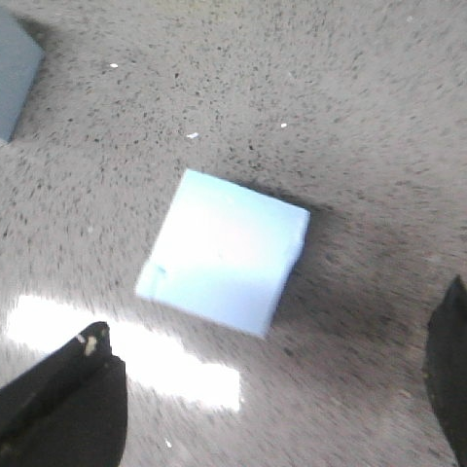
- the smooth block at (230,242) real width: 2 inches
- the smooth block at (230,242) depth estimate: 8 inches
